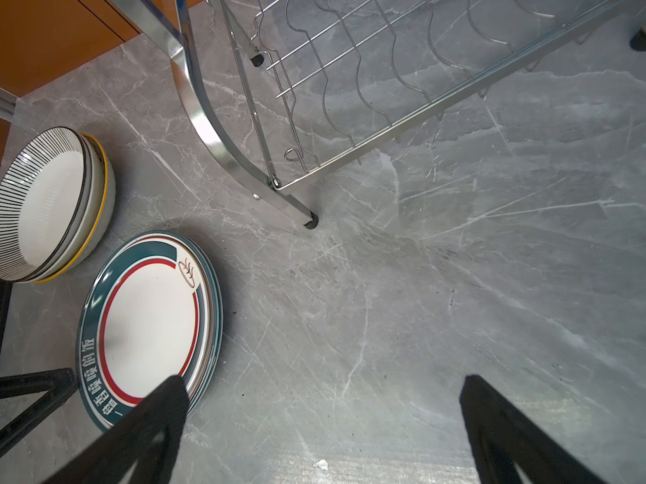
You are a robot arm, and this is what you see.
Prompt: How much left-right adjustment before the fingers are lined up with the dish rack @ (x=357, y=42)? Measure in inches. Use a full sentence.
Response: Lining my fingers up with the dish rack @ (x=357, y=42) takes a sideways move of 1.2 inches right.

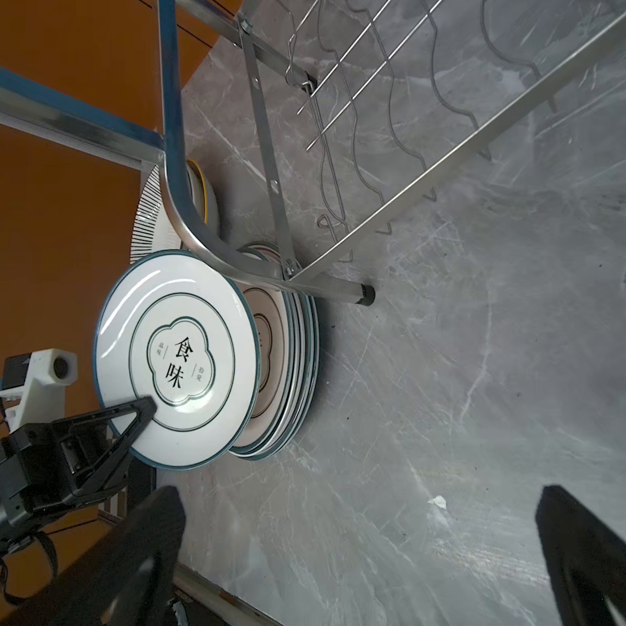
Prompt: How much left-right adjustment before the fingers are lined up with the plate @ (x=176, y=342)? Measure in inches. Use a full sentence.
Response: Lining my fingers up with the plate @ (x=176, y=342) takes a sideways move of 7.1 inches left.

